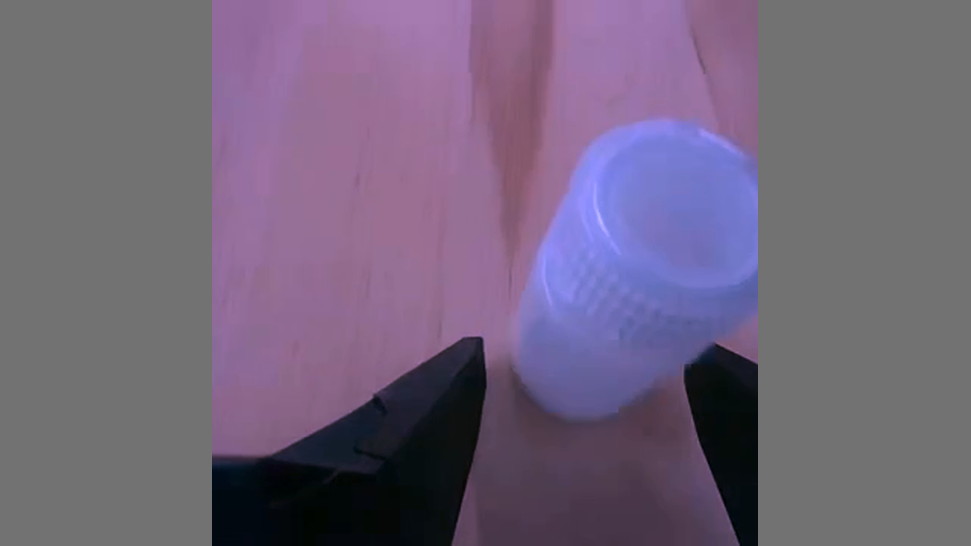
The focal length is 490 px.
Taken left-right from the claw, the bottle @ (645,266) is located 0.2 centimetres to the right.
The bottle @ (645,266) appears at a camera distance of 6.1 centimetres.
